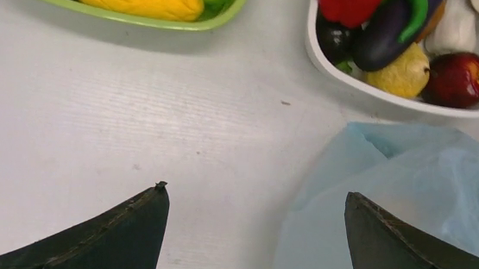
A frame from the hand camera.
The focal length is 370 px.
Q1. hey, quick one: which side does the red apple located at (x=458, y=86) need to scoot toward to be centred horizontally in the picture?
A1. left

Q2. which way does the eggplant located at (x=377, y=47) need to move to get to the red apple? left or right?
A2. right

